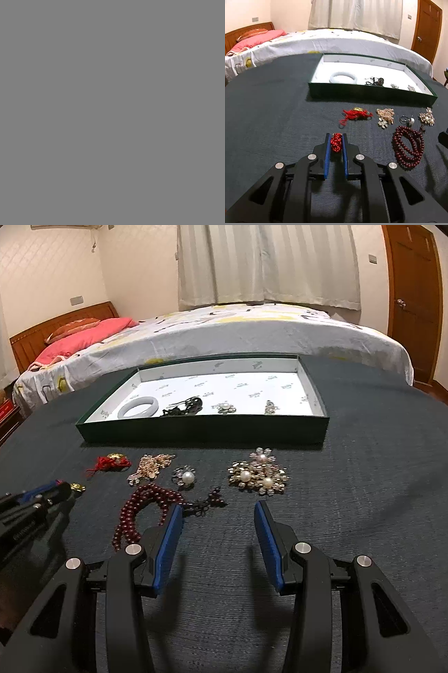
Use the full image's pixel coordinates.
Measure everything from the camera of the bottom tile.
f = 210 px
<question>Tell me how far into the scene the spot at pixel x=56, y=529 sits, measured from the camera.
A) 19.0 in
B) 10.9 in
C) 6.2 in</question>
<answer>C</answer>
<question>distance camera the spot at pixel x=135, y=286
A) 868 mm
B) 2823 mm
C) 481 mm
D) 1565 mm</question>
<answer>D</answer>
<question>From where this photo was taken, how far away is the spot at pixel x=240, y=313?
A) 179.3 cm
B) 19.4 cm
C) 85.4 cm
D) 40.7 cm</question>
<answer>C</answer>
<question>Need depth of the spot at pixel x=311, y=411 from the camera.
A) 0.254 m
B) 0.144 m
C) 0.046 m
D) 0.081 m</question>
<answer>A</answer>
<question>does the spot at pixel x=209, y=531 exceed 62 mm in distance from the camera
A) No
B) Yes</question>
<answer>B</answer>
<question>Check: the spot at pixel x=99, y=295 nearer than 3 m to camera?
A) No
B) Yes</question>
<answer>B</answer>
